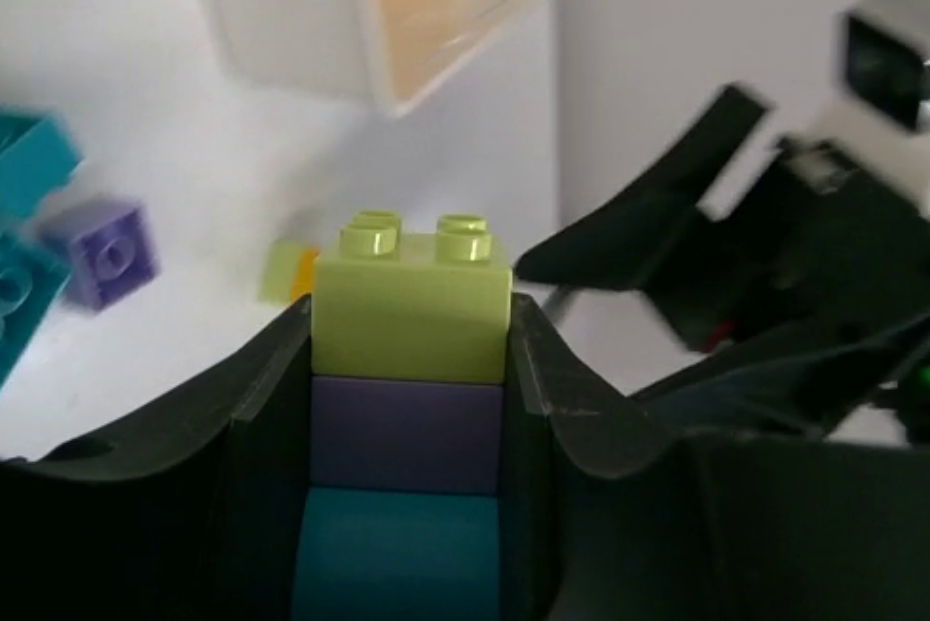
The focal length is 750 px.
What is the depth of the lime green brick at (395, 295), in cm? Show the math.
Physical size: about 3.1 cm
Opposite edges: (313, 291), (509, 302)
Apparent size = sqrt((509 - 313)^2 + (302 - 291)^2) = 196 px
Distance from the camera = focal length * physical size / apparent size = 750 * 3.1 / 196 = 11.9 cm
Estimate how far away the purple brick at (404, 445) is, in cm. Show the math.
Physical size: about 1.8 cm
Opposite edges: (402, 491), (408, 383)
Apparent size = sqrt((408 - 402)^2 + (491 - 383)^2) = 108 px
Distance from the camera = focal length * physical size / apparent size = 750 * 1.8 / 108 = 12.5 cm
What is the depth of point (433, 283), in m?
0.12
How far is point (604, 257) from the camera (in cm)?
31.1
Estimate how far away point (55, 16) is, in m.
0.26
